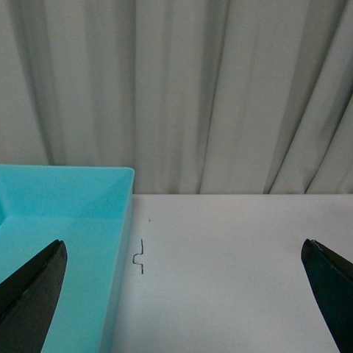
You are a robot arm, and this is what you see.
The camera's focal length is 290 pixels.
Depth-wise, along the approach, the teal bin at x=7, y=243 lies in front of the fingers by 0.276 metres.
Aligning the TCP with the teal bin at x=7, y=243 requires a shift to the left.
